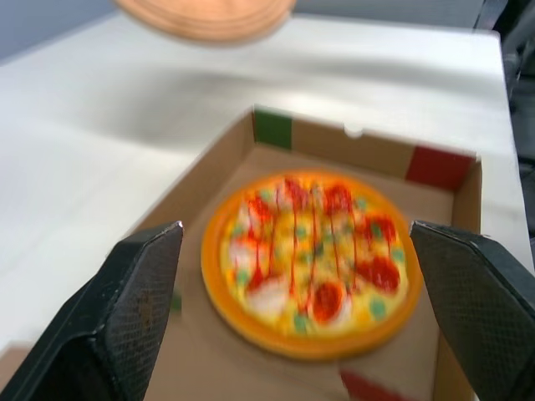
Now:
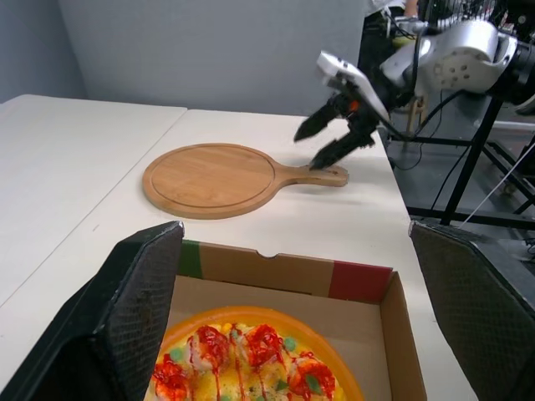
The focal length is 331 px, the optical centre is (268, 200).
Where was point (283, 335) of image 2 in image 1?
[357, 196]
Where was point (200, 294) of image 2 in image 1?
[287, 164]
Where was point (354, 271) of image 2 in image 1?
[435, 156]
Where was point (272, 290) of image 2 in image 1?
[352, 170]
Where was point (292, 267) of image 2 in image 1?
[375, 147]
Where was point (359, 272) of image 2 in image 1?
[440, 157]
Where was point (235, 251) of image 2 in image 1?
[323, 127]
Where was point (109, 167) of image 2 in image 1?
[217, 62]
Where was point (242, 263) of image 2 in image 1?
[329, 139]
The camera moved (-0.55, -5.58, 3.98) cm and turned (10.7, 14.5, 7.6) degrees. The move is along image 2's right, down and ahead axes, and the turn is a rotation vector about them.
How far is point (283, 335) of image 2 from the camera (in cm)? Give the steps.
Match in image 1: (357, 196)
Lens distortion: small
Corrected for the turn = (357, 196) rotated by (-10.7, -14.5, -7.6) degrees = (275, 252)
Disparity in y = 252 − 335 = -83 px
Pixels from centre = 252 − 200 = 52 px
Depth = (focal length × move down − pixels from centre × move ahead) / disparity = (331 × (-5.58) − 52 × 3.98) / (-83) = (-1846.98 − 206.96) / (-83) = -2053.94 / (-83) = 24.7 cm
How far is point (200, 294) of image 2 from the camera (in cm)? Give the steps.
Match in image 1: (287, 164)
Lens distortion: small
Corrected for the turn = (287, 164) rotated by (-10.7, -14.5, -7.6) degrees = (202, 230)
Disparity in y = 230 − 294 = -64 px
Pixels from centre = 230 − 200 = 30 px
Depth = (focal length × move down − pixels from centre × move ahead) / disparity = (331 × (-5.58) − 30 × 3.98) / (-64) = (-1846.98 − 119.4) / (-64) = -1966.38 / (-64) = 30.7 cm
